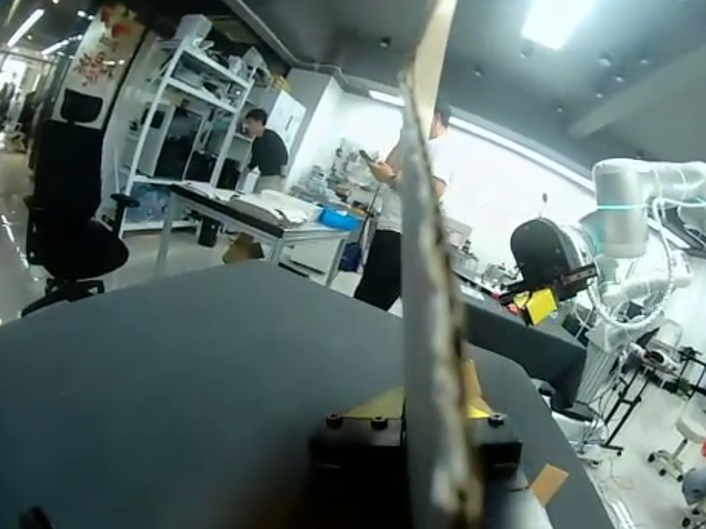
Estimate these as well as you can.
(1) From this vantage point, how far off is the spot at pixel 193,475? I need it in feet.
Solution: Approx. 0.6 ft.
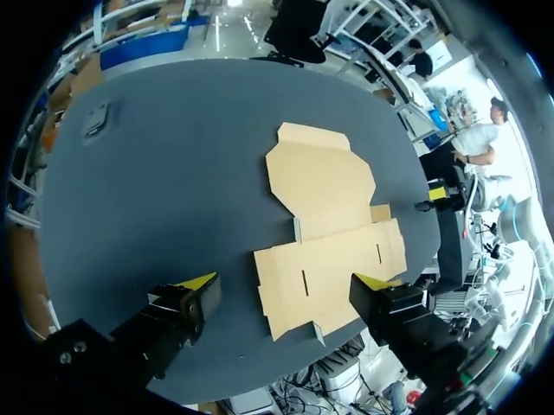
(2) From this vantage point, how far off is the spot at pixel 182,168? I need it in feet.
Solution: Approx. 0.8 ft.
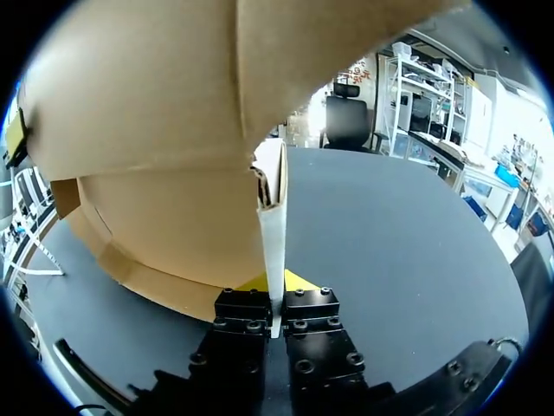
(3) From this vantage point, how far off is the upright box wall located at 273,217? I need it in feet.
Solution: Approx. 0.2 ft.
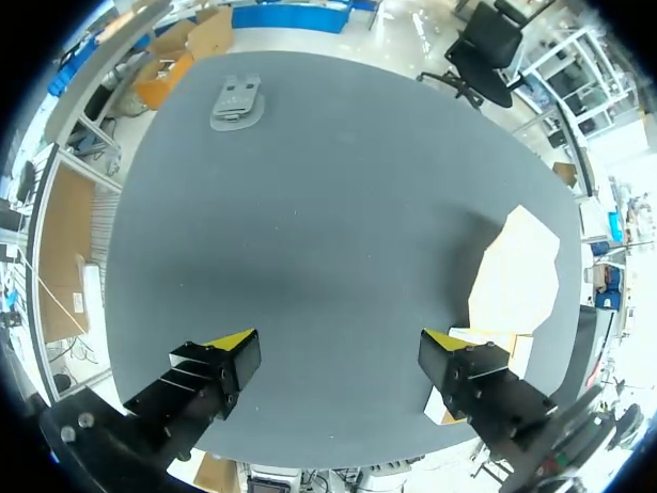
(4) From this vantage point, how far off is the spot at pixel 372,299? I need it in feet.
Solution: Approx. 0.9 ft.
